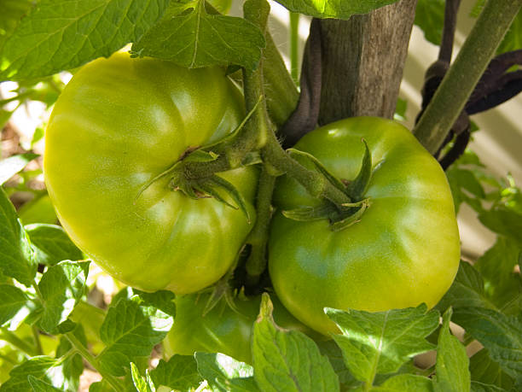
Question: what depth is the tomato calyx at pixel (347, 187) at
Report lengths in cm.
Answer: Approximately 33.7 cm.

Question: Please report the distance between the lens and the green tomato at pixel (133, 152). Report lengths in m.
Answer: Approximately 0.307 m.

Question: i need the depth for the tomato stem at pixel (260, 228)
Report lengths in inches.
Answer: Approximately 13.4 in.

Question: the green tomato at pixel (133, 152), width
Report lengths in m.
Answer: Approximately 0.090 m.

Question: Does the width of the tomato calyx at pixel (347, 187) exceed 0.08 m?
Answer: No.

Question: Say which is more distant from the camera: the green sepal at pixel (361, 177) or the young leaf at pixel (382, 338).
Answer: The green sepal.

